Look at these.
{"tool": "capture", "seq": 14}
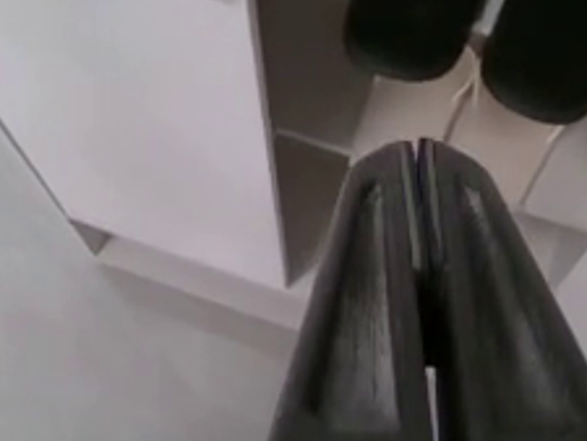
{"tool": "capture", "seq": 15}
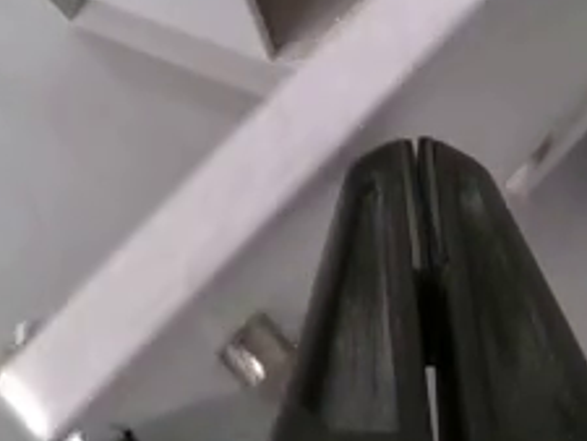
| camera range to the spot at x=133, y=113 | 41 inches |
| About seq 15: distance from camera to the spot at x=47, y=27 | 41 inches |
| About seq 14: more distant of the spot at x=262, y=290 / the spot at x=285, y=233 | The spot at x=262, y=290 |
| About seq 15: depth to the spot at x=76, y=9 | 41 inches |
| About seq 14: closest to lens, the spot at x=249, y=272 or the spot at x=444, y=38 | The spot at x=444, y=38 |
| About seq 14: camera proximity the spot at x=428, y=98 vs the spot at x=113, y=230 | The spot at x=428, y=98 |
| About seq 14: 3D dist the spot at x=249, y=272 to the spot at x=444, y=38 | 20 inches |
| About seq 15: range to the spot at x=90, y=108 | 41 inches |
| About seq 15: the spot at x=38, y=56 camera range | 41 inches |
